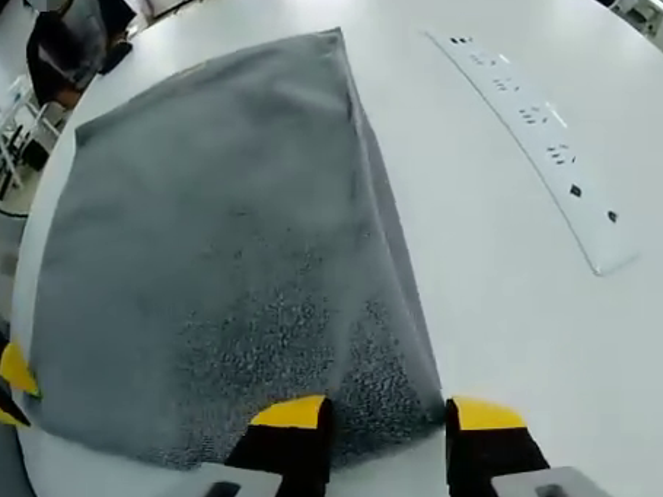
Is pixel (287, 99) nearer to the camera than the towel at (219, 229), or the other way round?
The towel at (219, 229)

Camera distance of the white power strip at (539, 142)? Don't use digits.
Seventeen centimetres

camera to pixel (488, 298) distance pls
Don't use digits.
Fourteen centimetres

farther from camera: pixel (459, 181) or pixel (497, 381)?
Pixel (459, 181)

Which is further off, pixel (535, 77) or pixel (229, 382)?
Pixel (535, 77)

